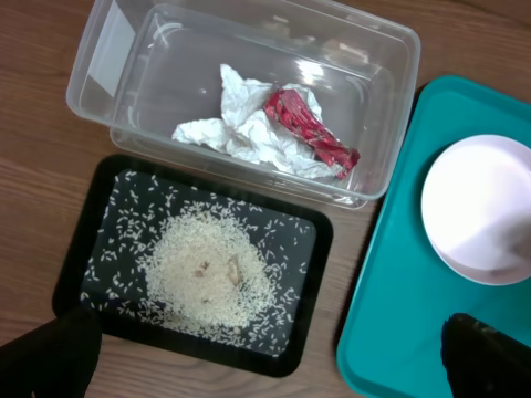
**What two moves in the plane perpendicular to the gripper's axis would put the TCP in line with the black tray at pixel (123, 326)?
[A] left 0.170 meters and up 0.236 meters
[B] right 0.170 meters and down 0.236 meters
[C] left 0.170 meters and down 0.236 meters
[D] right 0.170 meters and up 0.236 meters**
[C] left 0.170 meters and down 0.236 meters

**Along the approach direction, how far must the gripper still advance to reach the black tray at pixel (123, 326)?
[A] 0.139 meters
[B] 0.231 meters**
[B] 0.231 meters

